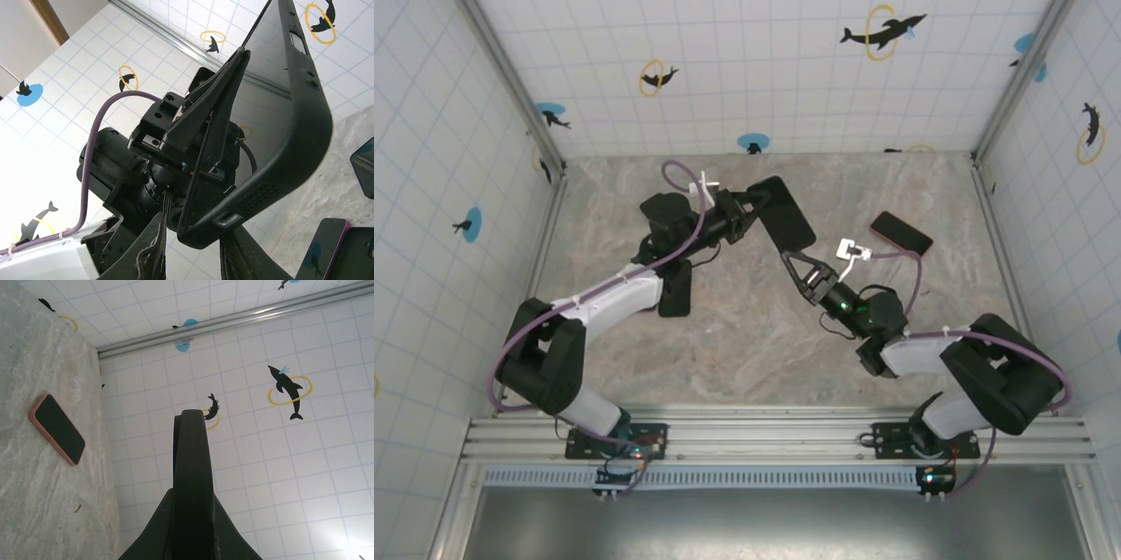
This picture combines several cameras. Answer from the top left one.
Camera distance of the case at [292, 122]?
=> 47 millimetres.
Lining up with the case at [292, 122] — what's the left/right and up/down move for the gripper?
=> Right: 20 millimetres; up: 55 millimetres.
